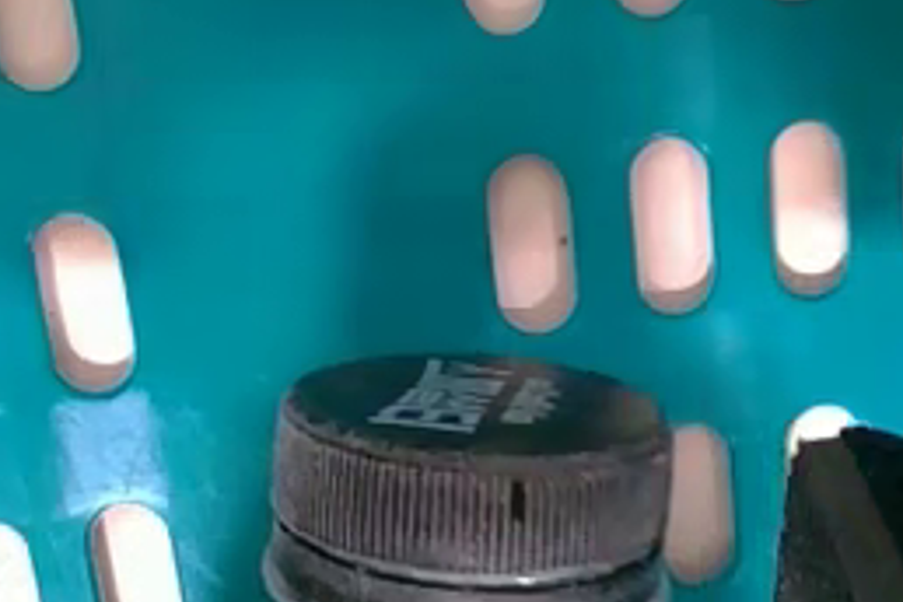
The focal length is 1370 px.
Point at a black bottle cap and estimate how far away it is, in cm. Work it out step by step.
Pixel: (463, 502)
Edges: (273, 492), (664, 507)
Apparent span = sqrt((664 - 273)^2 + (507 - 492)^2) = 391 px
True span ≈ 3.7 cm
Depth = focal length * true span / apparent span = 1370 * 3.7 / 391 = 13.0 cm
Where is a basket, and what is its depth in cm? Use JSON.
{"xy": [75, 260], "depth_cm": 16.4}
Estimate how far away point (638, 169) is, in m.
0.169
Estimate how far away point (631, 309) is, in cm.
17.3
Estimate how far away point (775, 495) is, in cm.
18.0
